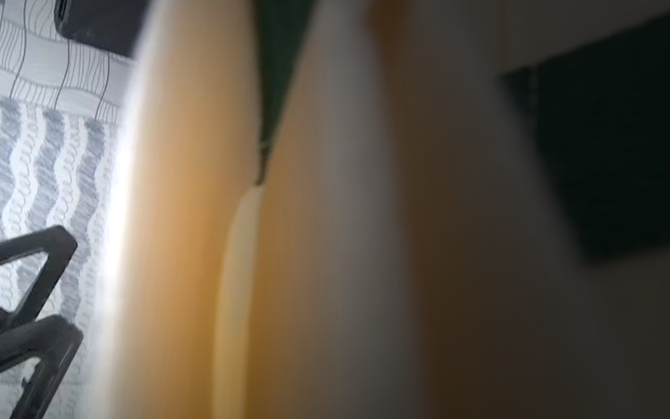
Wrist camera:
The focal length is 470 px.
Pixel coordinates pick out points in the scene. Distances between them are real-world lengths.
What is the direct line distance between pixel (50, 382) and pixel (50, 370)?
0.4 cm

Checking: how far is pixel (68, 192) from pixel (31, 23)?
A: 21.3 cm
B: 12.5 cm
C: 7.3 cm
A

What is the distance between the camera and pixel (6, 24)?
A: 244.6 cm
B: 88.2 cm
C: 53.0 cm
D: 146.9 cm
C

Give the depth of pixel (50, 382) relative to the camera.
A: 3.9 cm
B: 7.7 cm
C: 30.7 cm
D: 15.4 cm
D

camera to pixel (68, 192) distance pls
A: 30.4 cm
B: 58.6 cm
B

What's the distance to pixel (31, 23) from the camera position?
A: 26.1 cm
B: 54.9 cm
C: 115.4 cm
B

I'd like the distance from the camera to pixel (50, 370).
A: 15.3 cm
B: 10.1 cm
A

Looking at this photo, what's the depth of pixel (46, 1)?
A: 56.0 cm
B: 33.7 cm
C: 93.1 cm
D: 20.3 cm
A

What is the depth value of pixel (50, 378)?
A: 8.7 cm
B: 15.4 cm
B

